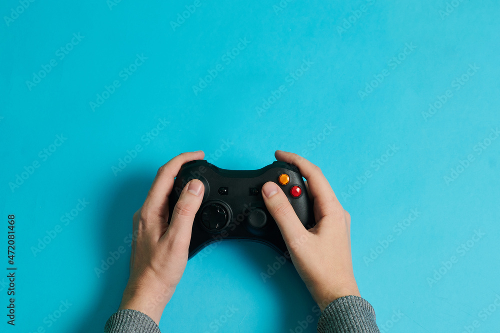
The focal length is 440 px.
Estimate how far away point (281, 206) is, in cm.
45.0
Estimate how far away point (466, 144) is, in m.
0.552
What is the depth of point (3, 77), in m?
0.570
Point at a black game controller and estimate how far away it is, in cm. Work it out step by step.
Pixel: (241, 202)
Opposite edges: (170, 203), (311, 202)
Apparent size = √((311 - 170)² + (203 - 202)²) = 141 px
Physical size ≈ 15.0 cm
Depth = focal length × physical size / apparent size = 440 × 15.0 / 141 = 46.8 cm
